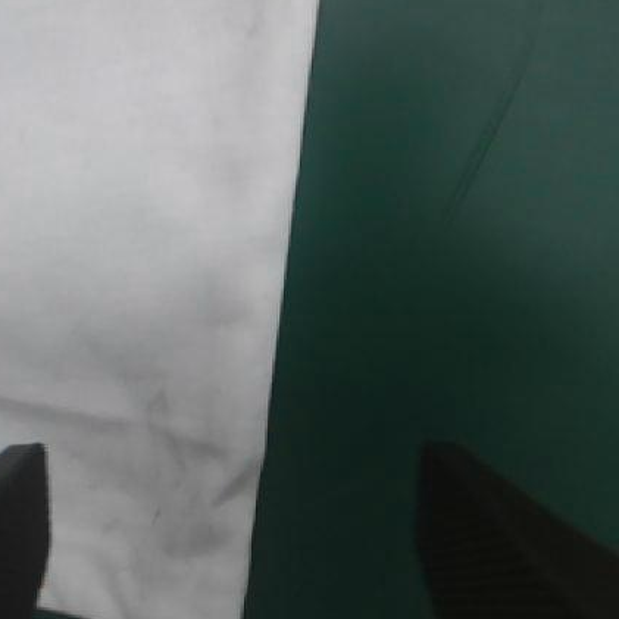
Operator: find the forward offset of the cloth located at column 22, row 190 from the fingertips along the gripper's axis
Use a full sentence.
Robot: The approach-axis offset between the TCP and the cloth located at column 22, row 190 is 5.2 cm.
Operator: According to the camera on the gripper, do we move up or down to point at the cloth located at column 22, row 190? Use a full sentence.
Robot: To line up on the cloth located at column 22, row 190, the camera view shows the gripper should go up.
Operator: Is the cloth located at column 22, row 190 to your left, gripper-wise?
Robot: yes
